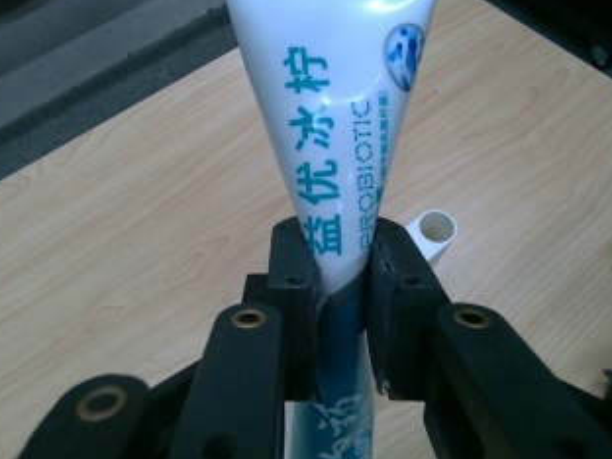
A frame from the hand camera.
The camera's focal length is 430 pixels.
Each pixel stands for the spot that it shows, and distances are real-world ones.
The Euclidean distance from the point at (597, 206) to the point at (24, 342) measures 46.7 cm.
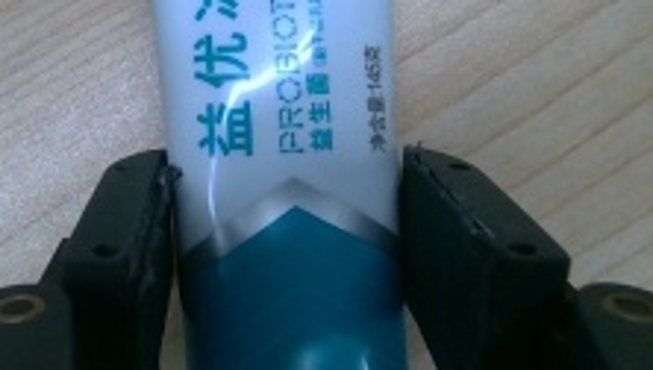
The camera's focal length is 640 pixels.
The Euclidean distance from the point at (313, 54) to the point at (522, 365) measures 5.1 cm.
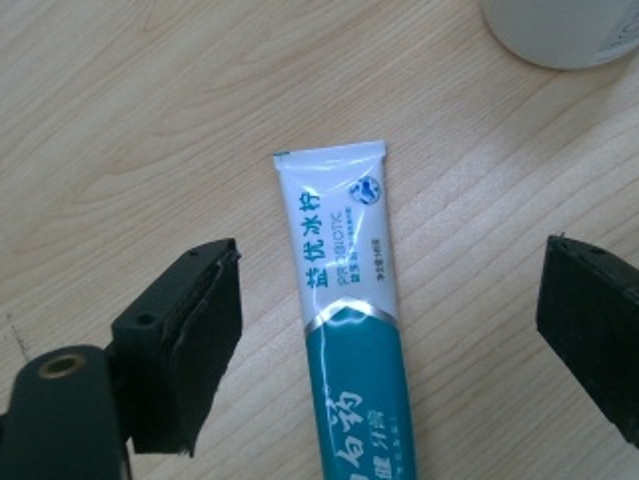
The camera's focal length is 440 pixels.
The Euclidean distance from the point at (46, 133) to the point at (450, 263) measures 21.0 cm.
